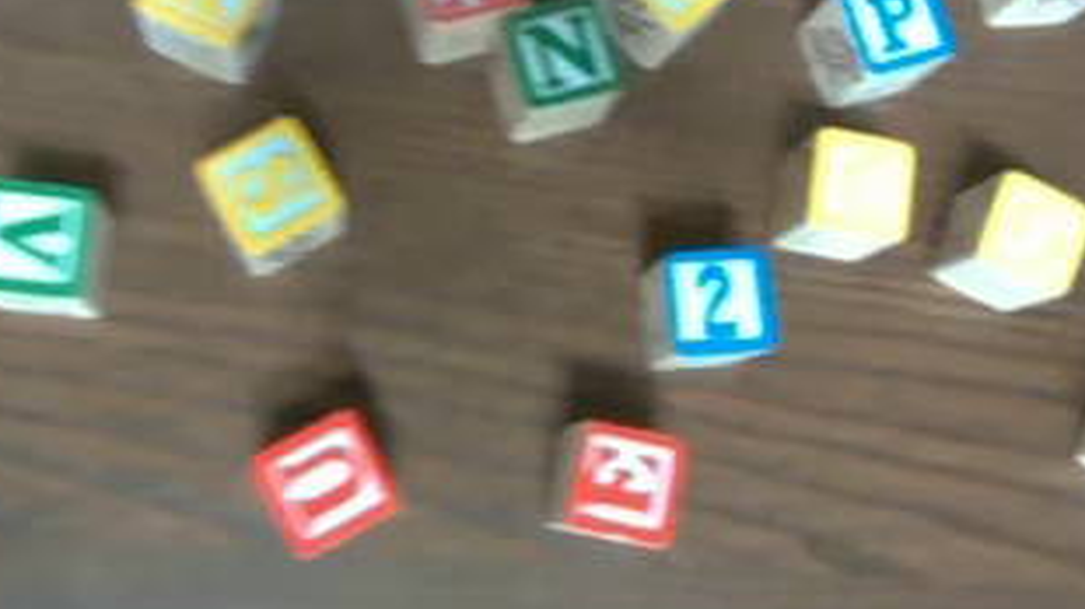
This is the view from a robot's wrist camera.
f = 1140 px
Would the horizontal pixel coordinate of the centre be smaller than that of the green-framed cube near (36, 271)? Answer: No
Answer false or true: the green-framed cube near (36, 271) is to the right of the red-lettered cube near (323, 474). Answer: False
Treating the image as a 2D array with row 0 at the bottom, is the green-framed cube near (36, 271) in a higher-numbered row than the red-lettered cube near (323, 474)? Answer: Yes
